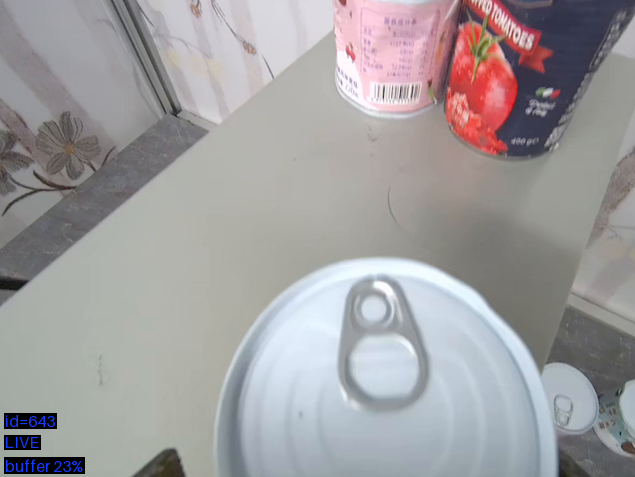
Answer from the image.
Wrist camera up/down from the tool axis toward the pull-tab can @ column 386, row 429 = up
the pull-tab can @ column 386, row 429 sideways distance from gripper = 0.007 metres right
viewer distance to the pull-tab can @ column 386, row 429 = 0.080 metres
